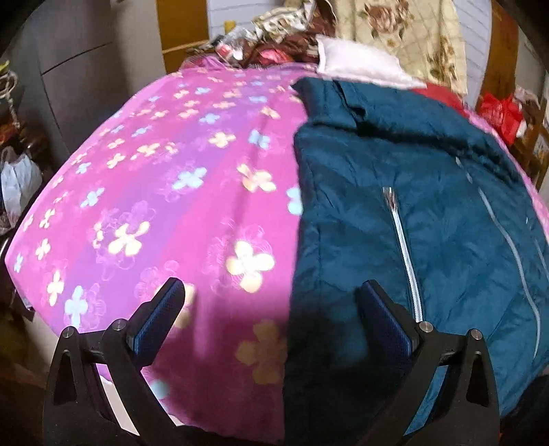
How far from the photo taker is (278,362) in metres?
0.10

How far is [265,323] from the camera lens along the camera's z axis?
0.392 ft

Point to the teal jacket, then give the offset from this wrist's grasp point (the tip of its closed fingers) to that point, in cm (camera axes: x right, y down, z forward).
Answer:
(394, 213), offset (10.7, -4.5, 3.3)

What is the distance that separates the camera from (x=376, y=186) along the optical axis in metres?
0.19

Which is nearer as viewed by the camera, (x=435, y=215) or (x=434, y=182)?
(x=435, y=215)

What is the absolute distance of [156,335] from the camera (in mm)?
69

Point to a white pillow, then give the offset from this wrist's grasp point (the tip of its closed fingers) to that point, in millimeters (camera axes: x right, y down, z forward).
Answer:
[360,61], offset (337, -652, 442)

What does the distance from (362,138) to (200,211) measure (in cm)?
21.1

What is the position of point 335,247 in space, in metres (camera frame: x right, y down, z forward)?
(0.043, 0.015, 0.137)

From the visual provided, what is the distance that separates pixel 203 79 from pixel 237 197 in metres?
0.54

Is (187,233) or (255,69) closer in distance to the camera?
(187,233)

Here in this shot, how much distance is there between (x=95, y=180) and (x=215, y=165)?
0.677 feet

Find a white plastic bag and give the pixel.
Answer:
(19,181)

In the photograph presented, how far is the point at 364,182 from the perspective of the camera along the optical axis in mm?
188

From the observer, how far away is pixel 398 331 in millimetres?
61

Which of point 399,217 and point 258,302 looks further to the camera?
point 399,217

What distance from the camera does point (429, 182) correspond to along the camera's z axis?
0.621 feet

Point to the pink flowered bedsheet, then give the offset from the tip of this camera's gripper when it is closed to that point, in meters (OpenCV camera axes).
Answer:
(154, 191), offset (-0.129, -0.071, 0.074)

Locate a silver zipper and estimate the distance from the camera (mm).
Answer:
[405, 247], 140 mm

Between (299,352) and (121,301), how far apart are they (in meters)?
0.14

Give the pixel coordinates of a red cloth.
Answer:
(436, 94)

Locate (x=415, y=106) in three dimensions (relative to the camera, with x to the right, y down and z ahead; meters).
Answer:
(0.223, -0.184, 0.234)

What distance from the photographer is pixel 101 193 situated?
213 mm
